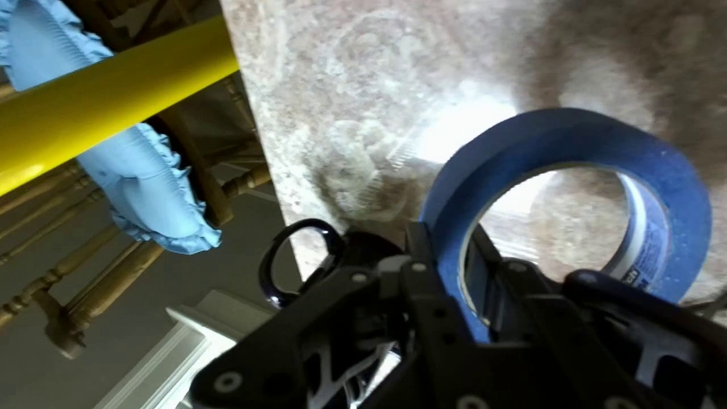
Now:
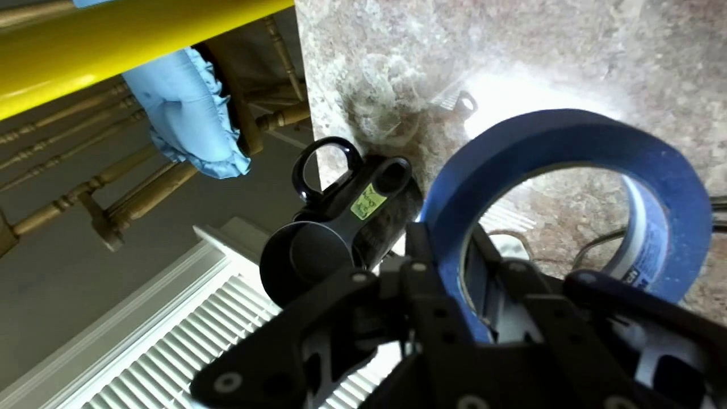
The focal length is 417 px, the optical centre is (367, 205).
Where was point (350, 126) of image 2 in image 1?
[325, 203]
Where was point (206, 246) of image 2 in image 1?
[183, 328]
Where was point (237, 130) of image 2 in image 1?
[202, 203]
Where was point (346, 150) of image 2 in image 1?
[324, 232]
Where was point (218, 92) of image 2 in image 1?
[176, 164]
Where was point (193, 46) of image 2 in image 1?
[145, 121]
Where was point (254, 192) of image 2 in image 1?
[231, 260]
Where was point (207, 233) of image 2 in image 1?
[182, 314]
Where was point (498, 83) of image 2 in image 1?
hidden
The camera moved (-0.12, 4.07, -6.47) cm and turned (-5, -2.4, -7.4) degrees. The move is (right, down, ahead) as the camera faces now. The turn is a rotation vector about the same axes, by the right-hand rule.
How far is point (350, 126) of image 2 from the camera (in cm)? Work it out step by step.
Match in image 1: (325, 203)
Lens distortion: small
Corrected for the turn = (325, 203) rotated by (5, 2.4, 7.4) degrees = (345, 162)
Disparity in y = 162 - 126 = 36 px
Pixels from centre = 162 - 205 = -43 px
Depth = (focal length · move down - pixels from centre · move ahead) / disparity = (417 · 4.07 - (-43) · (-6.47)) / 36 = (1697.19 - 278.21) / 36 = 1418.98 / 36 = 39.4 cm
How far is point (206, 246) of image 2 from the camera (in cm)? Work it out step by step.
Match in image 1: (183, 328)
Lens distortion: small
Corrected for the turn = (183, 328) rotated by (5, 2.4, 7.4) degrees = (195, 265)
Disparity in y = 265 - 246 = 19 px
Pixels from centre = 265 - 205 = 60 px
Depth = (focal length · move down - pixels from centre · move ahead) / disparity = (417 · 4.07 - 60 · (-6.47)) / 19 = (1697.19 - (-388.2)) / 19 = 2085.39 / 19 = 109.8 cm
